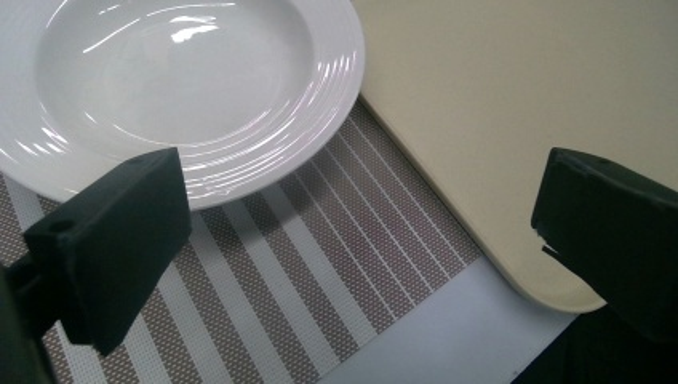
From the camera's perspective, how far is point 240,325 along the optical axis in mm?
168

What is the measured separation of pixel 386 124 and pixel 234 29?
12.4cm

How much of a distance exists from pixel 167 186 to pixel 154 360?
0.121 metres

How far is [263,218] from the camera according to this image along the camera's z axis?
19.2 cm

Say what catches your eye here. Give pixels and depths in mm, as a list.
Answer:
- plate (175, 79): 216 mm
- beige tray (512, 103): 243 mm
- placemat (296, 264): 183 mm

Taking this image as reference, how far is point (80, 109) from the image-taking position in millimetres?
193

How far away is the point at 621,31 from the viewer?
288 millimetres

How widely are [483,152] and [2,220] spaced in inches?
10.70

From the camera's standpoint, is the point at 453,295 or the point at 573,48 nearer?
the point at 453,295

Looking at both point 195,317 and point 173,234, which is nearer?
point 173,234

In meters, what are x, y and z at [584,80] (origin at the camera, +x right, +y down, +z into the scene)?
(0.185, -0.084, 0.260)

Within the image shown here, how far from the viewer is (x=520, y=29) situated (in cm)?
27.5

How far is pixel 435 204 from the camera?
0.682 feet

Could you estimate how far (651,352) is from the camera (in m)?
0.186

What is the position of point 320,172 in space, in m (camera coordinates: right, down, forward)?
(-0.011, -0.012, 0.208)

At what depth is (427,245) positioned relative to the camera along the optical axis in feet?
0.645

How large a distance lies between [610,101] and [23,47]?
0.375 m

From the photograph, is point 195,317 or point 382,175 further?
point 382,175
